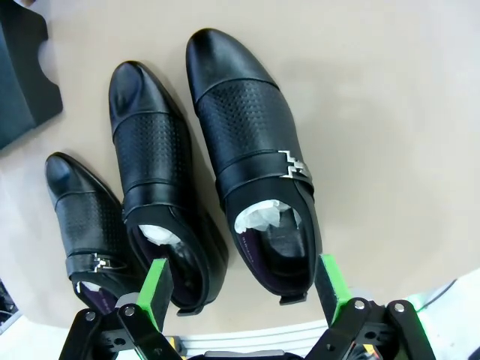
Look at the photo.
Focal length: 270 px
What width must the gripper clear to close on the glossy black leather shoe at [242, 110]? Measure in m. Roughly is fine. Best guess: 0.08 m.
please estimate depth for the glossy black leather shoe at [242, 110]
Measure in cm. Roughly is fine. Depth: 23 cm.
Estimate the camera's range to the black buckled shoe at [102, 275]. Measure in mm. It's about 283 mm away.
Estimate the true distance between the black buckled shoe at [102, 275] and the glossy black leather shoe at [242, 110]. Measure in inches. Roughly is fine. It comes to 10 in.
